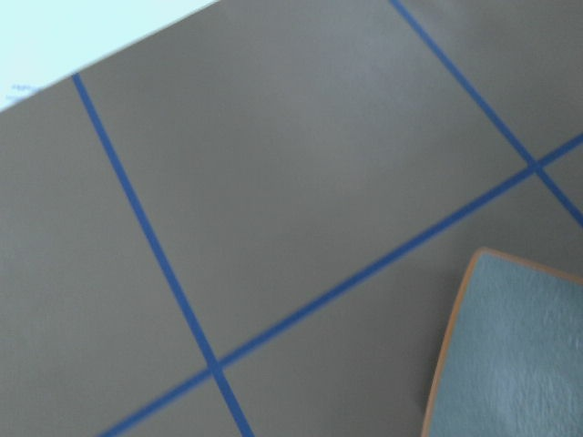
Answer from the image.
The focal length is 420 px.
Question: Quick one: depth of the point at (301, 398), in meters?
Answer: About 0.406 m.

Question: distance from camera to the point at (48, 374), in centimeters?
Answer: About 42.4 cm.

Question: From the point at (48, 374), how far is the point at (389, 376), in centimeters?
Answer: About 34.0 cm.

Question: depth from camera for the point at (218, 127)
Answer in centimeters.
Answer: About 50.3 cm.

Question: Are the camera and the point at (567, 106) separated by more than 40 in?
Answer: No.

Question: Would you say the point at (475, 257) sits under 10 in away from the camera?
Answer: No.

